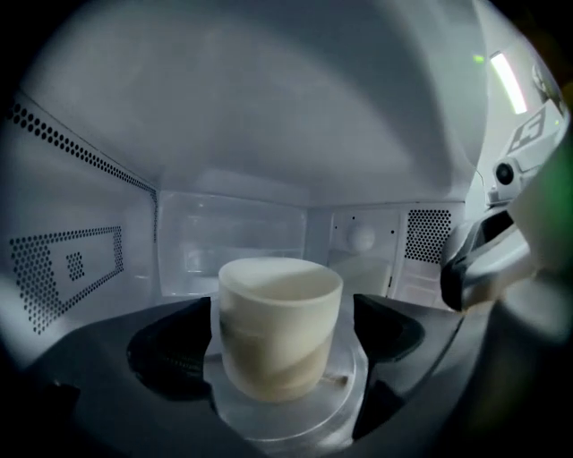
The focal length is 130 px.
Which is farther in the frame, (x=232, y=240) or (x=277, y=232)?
(x=277, y=232)

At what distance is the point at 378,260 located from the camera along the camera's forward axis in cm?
15.9

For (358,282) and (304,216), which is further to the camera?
(304,216)

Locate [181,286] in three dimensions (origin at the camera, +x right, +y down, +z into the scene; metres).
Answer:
(-0.186, 0.100, 0.193)

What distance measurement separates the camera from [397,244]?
14.0 centimetres

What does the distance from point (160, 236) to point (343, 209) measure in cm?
31.0

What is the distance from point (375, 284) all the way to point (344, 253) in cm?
6.8

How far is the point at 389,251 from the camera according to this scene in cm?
14.7

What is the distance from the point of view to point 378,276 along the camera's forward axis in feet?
0.512

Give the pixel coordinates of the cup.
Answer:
(280, 322)

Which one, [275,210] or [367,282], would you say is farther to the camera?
[275,210]

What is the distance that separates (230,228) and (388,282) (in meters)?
0.259

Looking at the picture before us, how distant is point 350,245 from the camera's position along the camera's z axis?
200 millimetres

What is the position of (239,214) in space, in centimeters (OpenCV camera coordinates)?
(-8.6, -2.9, 23.9)

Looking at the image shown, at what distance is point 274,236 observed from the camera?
0.275 meters

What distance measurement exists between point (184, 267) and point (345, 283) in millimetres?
274

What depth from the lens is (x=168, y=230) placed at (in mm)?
184

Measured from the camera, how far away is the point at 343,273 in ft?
0.682
